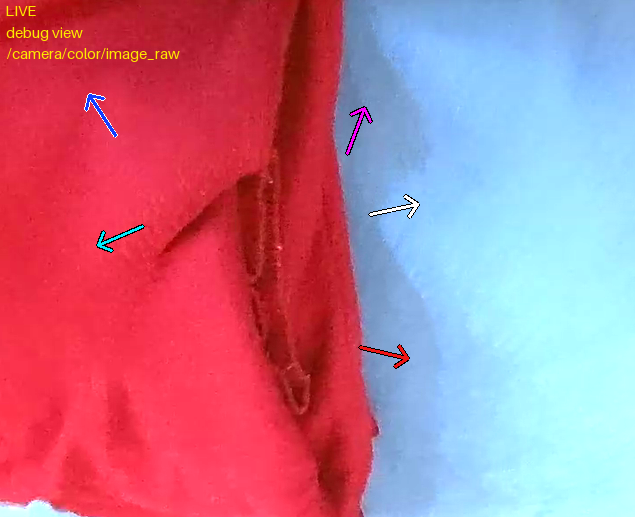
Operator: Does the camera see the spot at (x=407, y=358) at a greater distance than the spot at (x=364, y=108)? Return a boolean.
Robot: True
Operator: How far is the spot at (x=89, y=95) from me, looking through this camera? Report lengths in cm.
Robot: 14.5
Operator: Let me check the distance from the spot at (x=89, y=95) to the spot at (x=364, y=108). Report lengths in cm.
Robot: 6.7
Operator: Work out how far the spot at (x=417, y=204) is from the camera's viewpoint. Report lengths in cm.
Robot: 16.4
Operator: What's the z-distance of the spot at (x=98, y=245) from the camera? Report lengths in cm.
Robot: 15.9
